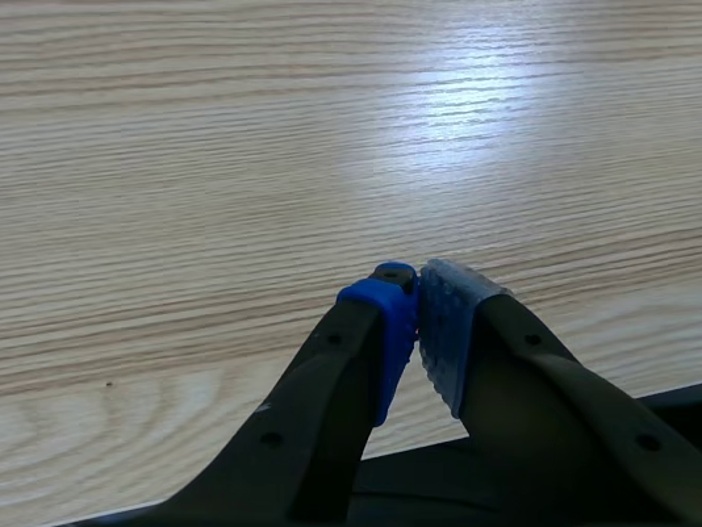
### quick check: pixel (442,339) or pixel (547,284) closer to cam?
pixel (442,339)

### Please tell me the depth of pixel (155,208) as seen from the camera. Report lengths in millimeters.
167

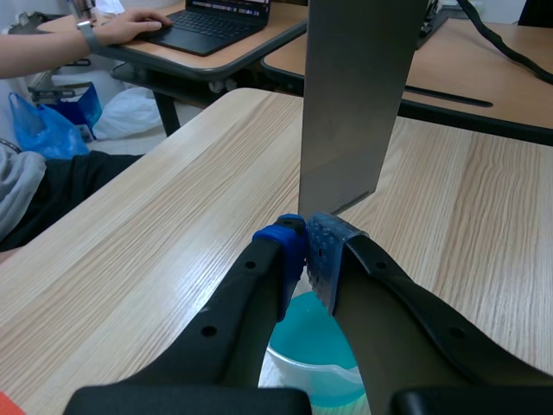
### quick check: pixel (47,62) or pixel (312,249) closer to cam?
pixel (312,249)

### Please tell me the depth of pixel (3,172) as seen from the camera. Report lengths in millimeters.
628

